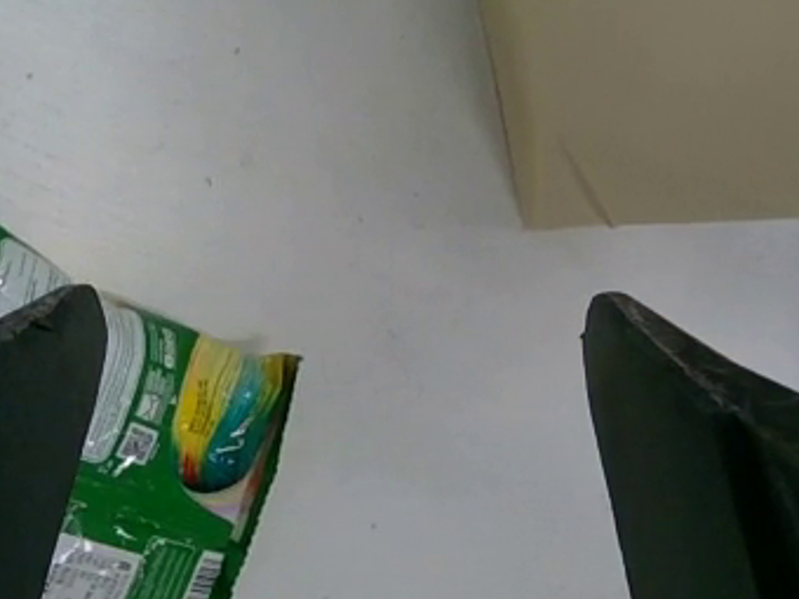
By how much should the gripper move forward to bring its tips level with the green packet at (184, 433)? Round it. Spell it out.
Two inches
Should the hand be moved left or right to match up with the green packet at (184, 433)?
Left
